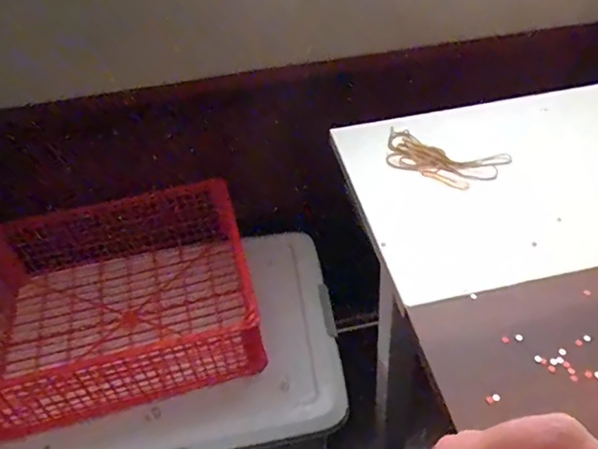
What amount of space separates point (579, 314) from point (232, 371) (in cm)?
61.9

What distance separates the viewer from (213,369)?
89.1 centimetres

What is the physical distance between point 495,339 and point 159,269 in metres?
0.824

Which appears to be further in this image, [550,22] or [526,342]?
[550,22]

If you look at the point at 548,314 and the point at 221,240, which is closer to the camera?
the point at 548,314

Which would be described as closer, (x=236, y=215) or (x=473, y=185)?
(x=473, y=185)

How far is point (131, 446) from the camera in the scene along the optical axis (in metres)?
0.813

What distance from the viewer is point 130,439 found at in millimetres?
820

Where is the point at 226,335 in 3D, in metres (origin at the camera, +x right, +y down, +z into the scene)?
(-0.121, 0.186, 0.870)

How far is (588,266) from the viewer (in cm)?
46.4

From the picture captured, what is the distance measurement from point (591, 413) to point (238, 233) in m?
0.877

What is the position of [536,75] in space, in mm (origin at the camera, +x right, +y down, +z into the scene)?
(446, -280, 944)

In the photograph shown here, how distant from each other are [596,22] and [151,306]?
0.983m

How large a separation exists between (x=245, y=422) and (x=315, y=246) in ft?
1.411

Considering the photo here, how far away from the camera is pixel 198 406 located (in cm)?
85.4

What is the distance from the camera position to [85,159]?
0.740m

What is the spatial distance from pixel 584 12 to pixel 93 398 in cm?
105.4

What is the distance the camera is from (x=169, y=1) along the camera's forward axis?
0.625 m

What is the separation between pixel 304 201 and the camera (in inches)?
44.49

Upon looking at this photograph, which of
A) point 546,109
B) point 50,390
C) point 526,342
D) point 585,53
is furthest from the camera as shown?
point 585,53

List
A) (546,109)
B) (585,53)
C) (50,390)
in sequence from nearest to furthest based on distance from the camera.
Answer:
(546,109) → (50,390) → (585,53)

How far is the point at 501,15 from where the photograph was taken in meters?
0.871

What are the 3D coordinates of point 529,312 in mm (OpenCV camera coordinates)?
(193, 74, 423)
